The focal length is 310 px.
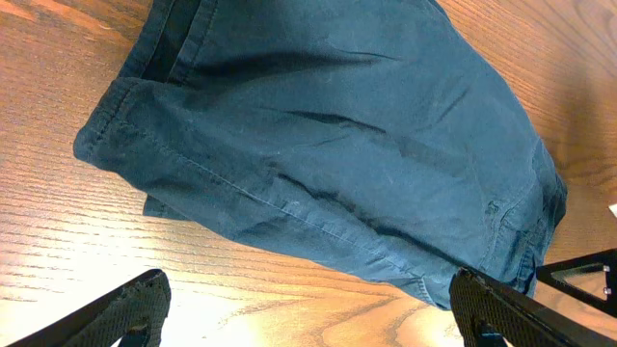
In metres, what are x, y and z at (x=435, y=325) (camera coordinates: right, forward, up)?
(0.151, 0.376, -0.183)

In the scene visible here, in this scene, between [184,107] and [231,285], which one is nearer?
[184,107]

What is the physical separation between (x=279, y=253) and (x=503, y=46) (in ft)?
1.251

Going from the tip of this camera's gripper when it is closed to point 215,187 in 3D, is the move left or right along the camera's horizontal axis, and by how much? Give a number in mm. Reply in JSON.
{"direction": "left", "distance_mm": 71}

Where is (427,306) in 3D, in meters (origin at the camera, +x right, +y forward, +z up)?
(0.138, 0.367, -0.156)

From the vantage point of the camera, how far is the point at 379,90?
0.299 meters

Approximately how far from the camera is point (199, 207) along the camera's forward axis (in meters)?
0.234

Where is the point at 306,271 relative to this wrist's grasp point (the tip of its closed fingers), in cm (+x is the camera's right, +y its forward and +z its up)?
(-0.4, 19.8, -5.8)

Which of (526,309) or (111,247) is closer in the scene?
(526,309)

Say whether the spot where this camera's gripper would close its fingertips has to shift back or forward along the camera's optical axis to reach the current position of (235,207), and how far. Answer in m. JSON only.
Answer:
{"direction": "forward", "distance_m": 0.147}

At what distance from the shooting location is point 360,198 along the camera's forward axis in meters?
0.300

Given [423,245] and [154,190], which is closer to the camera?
[154,190]

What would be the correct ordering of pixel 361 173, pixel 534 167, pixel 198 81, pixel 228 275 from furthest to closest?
pixel 534 167
pixel 361 173
pixel 228 275
pixel 198 81

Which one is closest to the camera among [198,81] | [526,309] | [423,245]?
[526,309]

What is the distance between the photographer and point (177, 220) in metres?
0.241

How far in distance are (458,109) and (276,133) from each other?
21.6 cm

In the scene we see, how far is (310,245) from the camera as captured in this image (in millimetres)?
273

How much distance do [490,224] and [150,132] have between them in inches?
15.33

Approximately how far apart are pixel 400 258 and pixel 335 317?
0.288 feet

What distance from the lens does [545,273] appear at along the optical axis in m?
0.347

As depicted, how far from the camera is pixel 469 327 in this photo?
86mm

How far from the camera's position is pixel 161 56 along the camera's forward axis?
22.6 centimetres

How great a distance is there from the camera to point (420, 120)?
32.6cm

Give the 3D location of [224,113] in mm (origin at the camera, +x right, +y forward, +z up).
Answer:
(-66, 237, 46)

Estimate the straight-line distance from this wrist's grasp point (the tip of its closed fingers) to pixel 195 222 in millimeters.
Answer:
177

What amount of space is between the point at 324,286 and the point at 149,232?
16.5 cm

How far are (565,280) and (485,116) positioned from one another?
21.1cm
